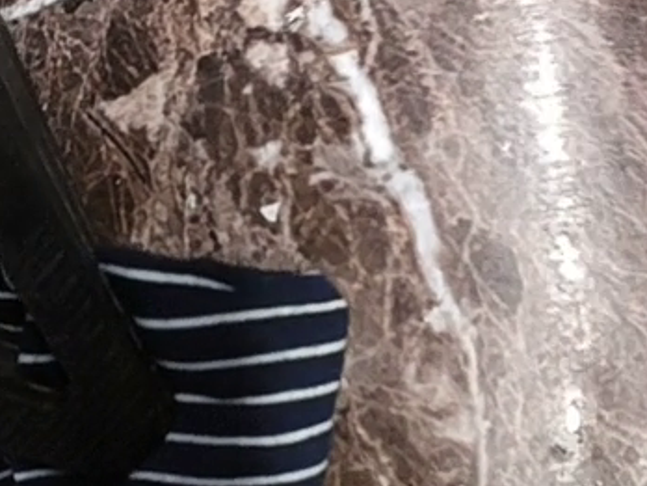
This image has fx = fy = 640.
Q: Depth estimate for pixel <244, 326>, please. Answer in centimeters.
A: 8.9 centimeters
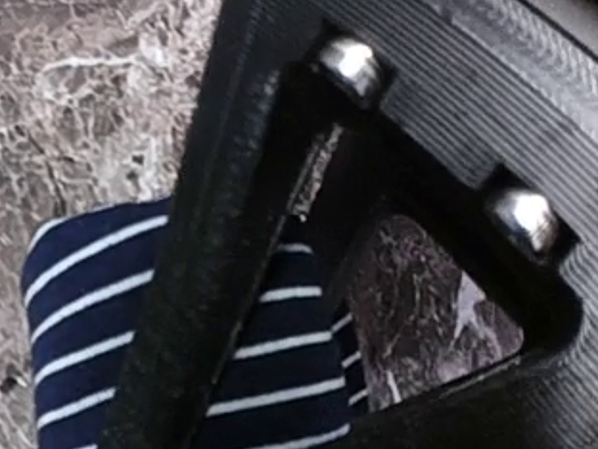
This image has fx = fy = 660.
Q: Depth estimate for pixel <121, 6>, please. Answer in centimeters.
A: 13.8 centimeters
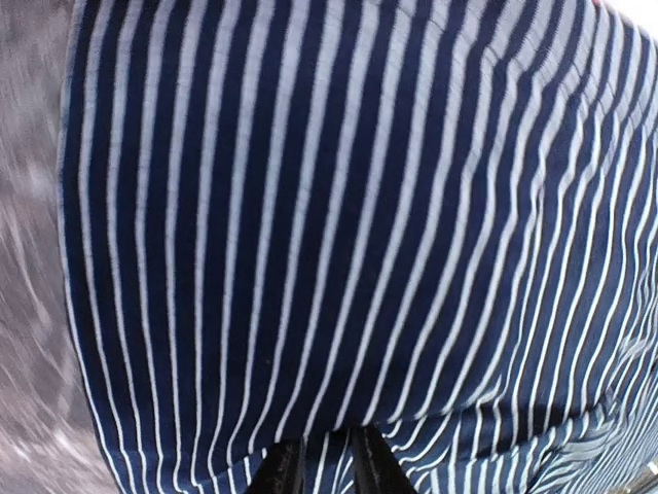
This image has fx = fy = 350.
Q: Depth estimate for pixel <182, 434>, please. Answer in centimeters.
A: 9.3 centimeters
